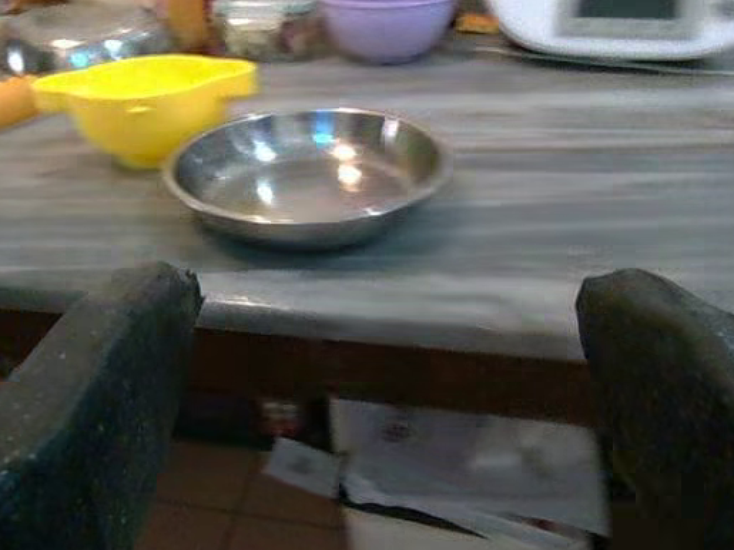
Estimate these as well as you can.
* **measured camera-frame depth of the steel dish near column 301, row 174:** 0.36 m
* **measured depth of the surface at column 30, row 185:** 0.38 m
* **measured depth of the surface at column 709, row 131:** 0.46 m
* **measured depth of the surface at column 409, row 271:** 0.30 m
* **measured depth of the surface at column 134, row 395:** 0.07 m
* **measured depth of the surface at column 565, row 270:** 0.30 m
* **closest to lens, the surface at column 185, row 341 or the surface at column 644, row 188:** the surface at column 185, row 341
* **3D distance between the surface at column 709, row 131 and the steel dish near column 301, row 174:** 0.33 m
